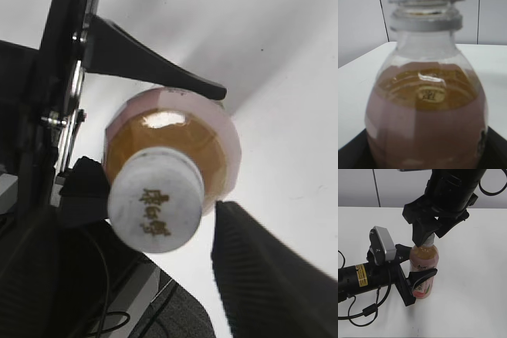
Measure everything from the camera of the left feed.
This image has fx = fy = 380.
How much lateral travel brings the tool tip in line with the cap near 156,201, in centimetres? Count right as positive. 0.6
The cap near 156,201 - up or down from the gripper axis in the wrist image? up
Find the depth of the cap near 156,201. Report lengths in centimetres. 10.5
